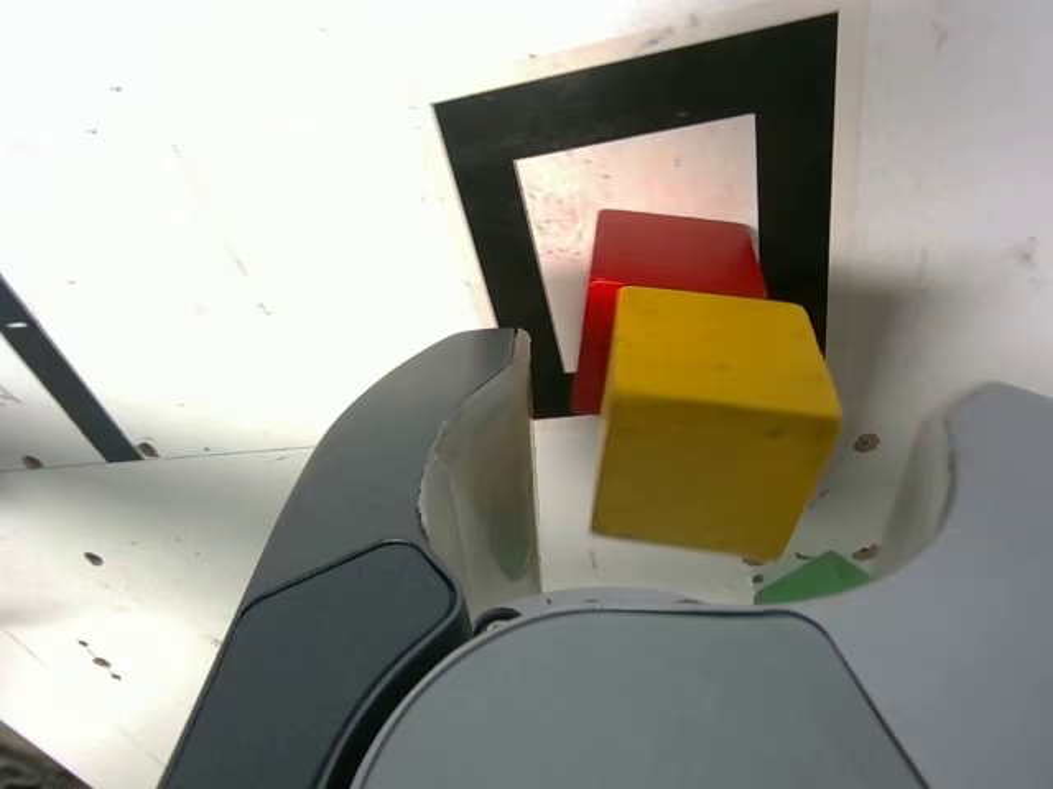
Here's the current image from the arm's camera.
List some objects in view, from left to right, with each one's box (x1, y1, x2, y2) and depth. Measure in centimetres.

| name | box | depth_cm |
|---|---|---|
| red cube | [571, 210, 767, 414] | 15.7 |
| yellow cube | [592, 288, 841, 559] | 11.4 |
| green block | [754, 551, 870, 605] | 24.7 |

